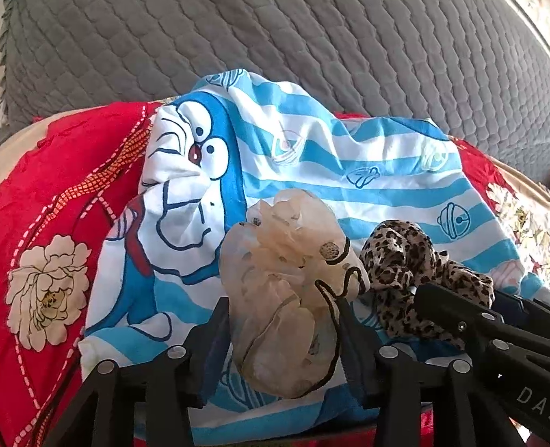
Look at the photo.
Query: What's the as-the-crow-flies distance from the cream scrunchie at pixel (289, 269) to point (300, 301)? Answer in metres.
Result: Somewhere around 0.015 metres.
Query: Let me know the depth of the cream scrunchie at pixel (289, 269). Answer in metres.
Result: The depth is 0.102 metres.
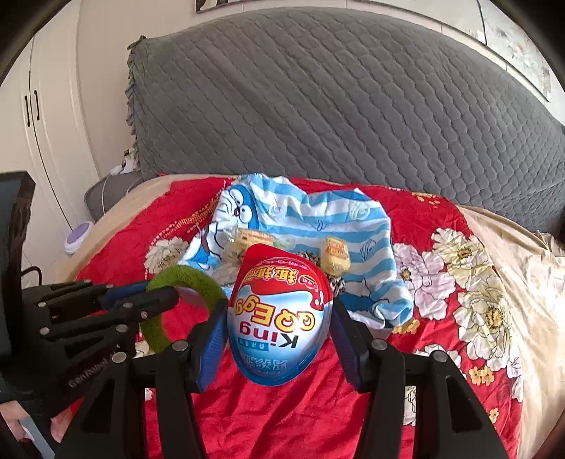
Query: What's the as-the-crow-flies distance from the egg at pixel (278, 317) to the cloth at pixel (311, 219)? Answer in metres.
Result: Somewhere around 0.308 metres.
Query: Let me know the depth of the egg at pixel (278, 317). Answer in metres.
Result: The depth is 0.084 metres.
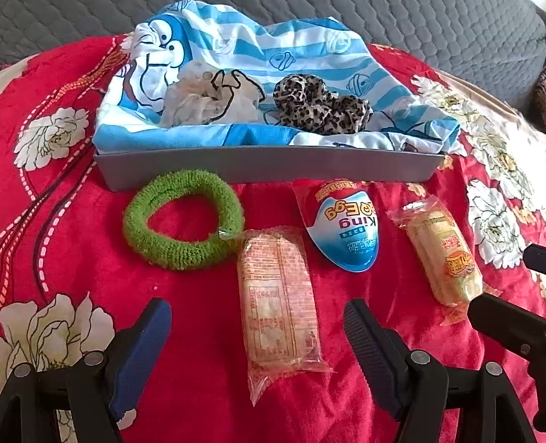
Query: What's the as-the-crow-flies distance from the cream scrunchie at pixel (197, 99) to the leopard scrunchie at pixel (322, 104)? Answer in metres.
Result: Somewhere around 0.106 metres.
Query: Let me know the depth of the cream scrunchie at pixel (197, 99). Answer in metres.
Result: The depth is 0.199 metres.
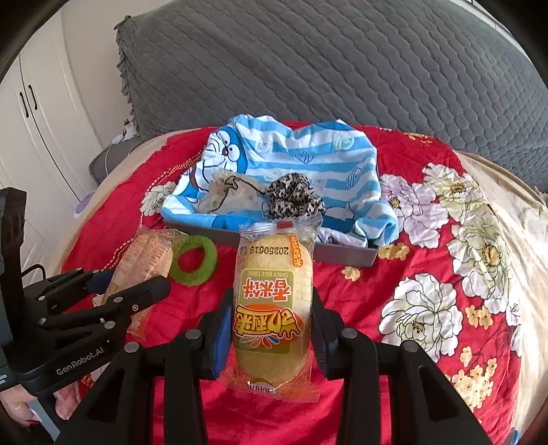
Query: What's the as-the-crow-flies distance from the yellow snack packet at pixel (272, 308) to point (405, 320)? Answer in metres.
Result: Somewhere around 0.169 metres.
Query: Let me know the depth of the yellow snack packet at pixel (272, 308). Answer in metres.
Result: The depth is 0.095 metres.
